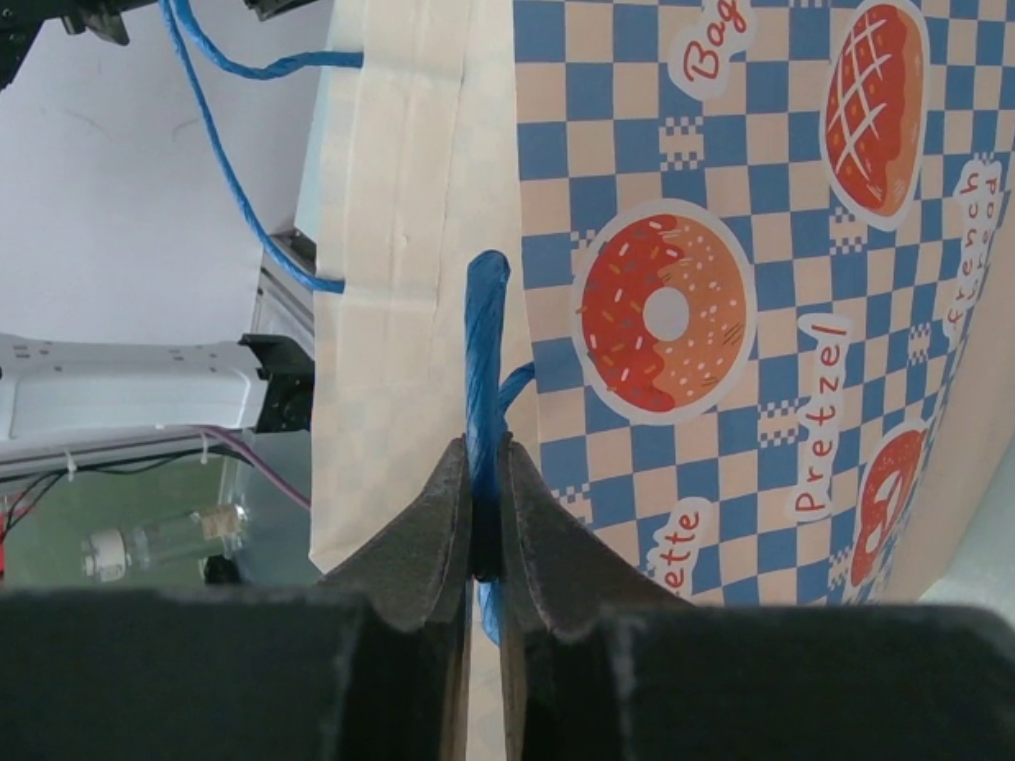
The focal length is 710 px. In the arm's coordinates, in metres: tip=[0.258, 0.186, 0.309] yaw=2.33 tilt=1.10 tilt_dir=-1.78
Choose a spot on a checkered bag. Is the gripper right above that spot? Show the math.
Checkered bag: at (776, 120)
Where the gripper would land: (564, 435)
Error right in the picture ≈ 0.021 m
Error up in the picture ≈ 0.079 m
Picture right, in the arm's axes = (cos(yaw), sin(yaw)) = (cos(2.33), sin(2.33)) = (-0.688, 0.725)
Picture up, in the arm's axes = (-sin(yaw), cos(yaw)) = (-0.725, -0.688)
Move = error right × picture right + error up × picture up = 0.021 × (-0.688, 0.725) + 0.079 × (-0.725, -0.688) = (-0.072, -0.039) m
Goal = tip + move = (0.258, 0.186) + (-0.072, -0.039) = (0.186, 0.147) m
Distance to move = √((-0.072)² + (-0.039)²) = 0.082 m
Lined up (within 0.02 m)? 0.082 ≥ 0.02, so no
